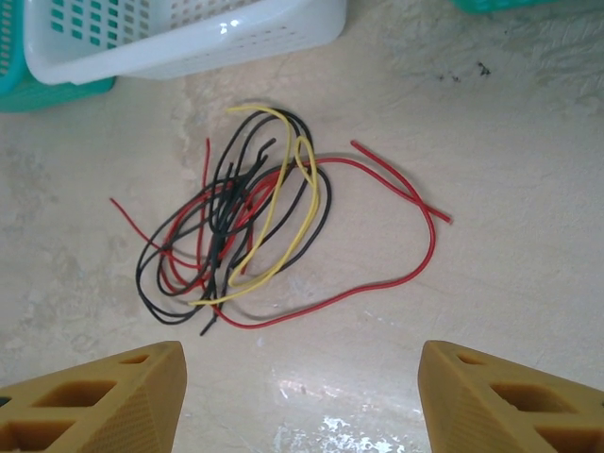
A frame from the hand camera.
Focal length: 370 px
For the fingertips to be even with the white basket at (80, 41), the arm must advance 271 millimeters.
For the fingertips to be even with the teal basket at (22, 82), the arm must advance 254 millimeters.
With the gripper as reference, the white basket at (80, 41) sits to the left.
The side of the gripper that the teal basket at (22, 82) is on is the left.
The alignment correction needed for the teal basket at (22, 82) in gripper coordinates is 234 millimeters to the left and 40 millimeters up.
